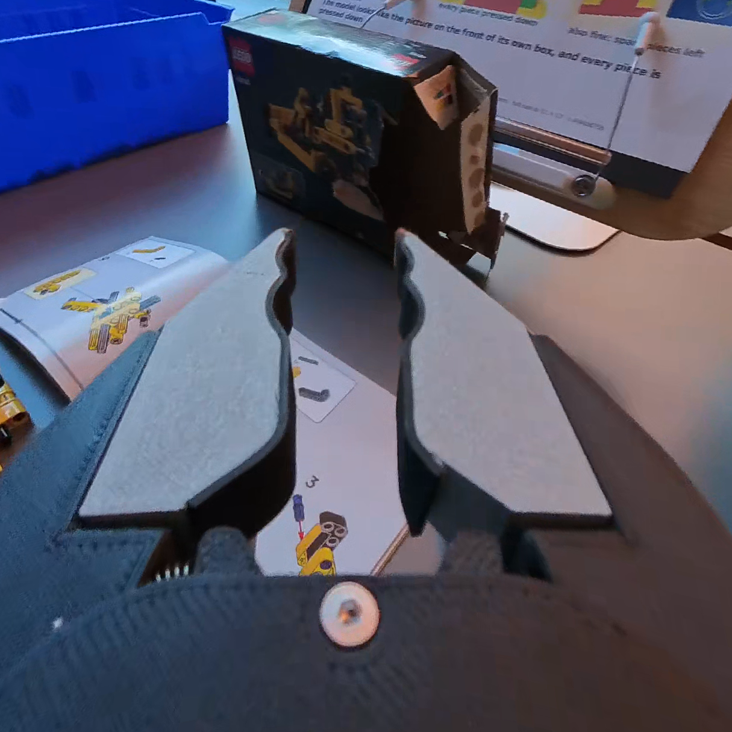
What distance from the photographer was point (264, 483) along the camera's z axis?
0.241 ft

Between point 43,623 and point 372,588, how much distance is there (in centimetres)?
3.6

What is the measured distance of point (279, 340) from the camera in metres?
0.092

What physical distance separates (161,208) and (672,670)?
1.201 feet

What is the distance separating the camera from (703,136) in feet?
0.760

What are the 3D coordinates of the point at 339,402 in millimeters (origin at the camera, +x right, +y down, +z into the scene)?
(-13, 14, 232)

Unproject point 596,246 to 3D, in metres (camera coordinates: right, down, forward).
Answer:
(0.161, -0.087, 0.337)

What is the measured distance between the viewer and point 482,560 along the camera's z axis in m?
0.063

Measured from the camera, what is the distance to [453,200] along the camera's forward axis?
0.261 meters

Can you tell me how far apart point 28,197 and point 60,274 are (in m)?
0.129

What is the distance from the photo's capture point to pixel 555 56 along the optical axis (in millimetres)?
255

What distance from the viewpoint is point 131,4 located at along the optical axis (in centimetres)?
44.9

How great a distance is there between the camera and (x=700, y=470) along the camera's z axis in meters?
0.226

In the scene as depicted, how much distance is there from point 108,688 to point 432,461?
0.144 feet

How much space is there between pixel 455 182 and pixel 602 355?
12.2cm

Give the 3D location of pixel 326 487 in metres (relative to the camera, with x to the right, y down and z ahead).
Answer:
(-0.016, 0.046, 0.205)

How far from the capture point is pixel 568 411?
82 millimetres
